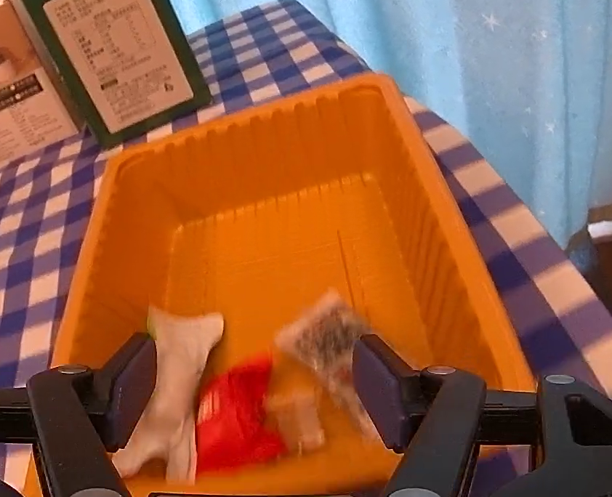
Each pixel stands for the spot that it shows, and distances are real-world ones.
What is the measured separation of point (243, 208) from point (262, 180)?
0.026 metres

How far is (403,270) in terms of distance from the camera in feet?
1.067

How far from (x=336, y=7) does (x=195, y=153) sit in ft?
1.736

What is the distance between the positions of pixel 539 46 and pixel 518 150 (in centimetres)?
20.9

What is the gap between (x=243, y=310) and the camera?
338 mm

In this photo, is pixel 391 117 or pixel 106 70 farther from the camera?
pixel 106 70

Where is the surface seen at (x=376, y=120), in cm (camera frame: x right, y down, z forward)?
(4.9, -8.6, 36.3)

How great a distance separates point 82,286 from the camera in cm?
29.2

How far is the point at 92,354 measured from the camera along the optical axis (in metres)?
0.272

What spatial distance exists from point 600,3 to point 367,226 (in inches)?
28.00

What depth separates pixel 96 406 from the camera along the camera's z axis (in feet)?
0.291

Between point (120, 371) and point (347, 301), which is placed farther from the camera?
point (347, 301)

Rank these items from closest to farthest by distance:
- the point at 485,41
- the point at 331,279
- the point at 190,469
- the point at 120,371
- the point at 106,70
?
the point at 120,371 < the point at 190,469 < the point at 331,279 < the point at 106,70 < the point at 485,41

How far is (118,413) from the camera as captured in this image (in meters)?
0.091

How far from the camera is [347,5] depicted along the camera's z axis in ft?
2.600

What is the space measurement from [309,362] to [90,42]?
0.370 meters

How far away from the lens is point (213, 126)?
1.234 feet

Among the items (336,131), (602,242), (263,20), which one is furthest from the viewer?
(602,242)

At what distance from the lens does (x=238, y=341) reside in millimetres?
321

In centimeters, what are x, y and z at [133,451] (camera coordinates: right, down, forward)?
(-8.3, 10.2, 24.9)

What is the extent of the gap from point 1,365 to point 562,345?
0.371 metres

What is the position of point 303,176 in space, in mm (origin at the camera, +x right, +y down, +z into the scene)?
(-2, -52, 393)

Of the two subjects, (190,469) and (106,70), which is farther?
(106,70)
